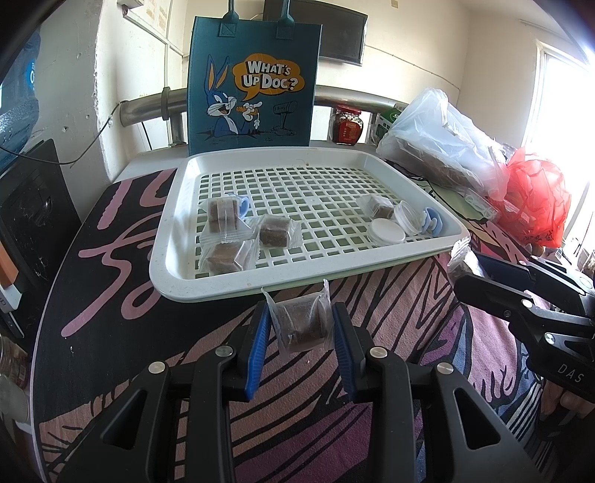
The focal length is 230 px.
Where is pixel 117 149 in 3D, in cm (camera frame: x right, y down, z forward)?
(-38.9, -21.4, 33.8)

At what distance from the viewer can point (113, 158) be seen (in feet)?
1.077

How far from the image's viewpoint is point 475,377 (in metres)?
0.120

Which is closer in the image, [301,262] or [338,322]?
[338,322]

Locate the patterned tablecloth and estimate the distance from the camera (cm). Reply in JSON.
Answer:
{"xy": [112, 298], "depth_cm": 14.3}

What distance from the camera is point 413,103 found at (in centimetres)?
37.6

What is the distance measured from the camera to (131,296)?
0.150m

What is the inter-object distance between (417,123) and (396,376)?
0.531 m

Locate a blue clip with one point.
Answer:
(244, 205)

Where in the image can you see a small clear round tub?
[408,217]

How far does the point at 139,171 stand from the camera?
334mm

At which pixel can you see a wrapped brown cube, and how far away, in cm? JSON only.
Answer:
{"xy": [301, 323], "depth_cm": 10.7}

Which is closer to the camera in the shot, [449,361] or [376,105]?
[449,361]

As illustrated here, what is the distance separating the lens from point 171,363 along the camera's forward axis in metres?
0.119

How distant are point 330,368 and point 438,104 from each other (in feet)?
1.605

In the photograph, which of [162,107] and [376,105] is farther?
[376,105]

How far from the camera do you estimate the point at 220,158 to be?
0.303 metres

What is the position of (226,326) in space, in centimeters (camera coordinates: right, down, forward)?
(-5.1, 5.4, 14.8)

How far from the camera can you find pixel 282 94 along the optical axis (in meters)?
0.385

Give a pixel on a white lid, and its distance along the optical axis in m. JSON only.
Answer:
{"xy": [388, 230], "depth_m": 0.214}

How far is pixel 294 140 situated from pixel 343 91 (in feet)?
0.775

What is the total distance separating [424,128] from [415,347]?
473mm
